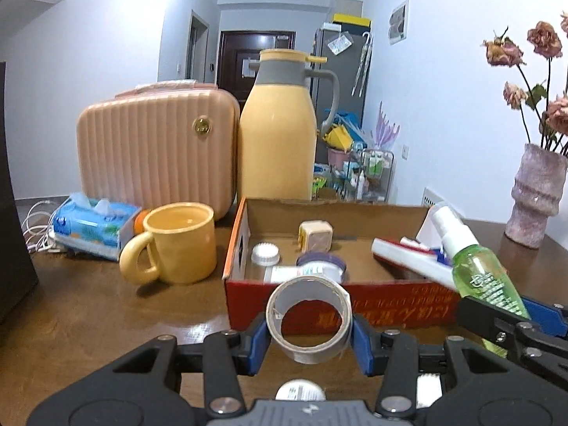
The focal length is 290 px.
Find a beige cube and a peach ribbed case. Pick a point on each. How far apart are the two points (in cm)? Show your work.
Beige cube: pixel (316, 233), depth ≈ 42.6 cm
Peach ribbed case: pixel (144, 153), depth ≈ 41.0 cm
Difference in the image plane ≈ 31.4 cm
Depth difference = 42.6 − 41.0 = 1.6 cm
Straight-line distance = √(difference in the image plane² + depth difference²) = √(31.4² + 1.6²) = 31.4 cm
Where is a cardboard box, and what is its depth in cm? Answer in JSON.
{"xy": [418, 302], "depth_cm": 28.9}
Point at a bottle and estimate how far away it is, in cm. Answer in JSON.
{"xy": [479, 275], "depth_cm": 14.6}
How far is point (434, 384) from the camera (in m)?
0.23
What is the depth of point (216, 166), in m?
0.44
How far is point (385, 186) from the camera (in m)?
2.09
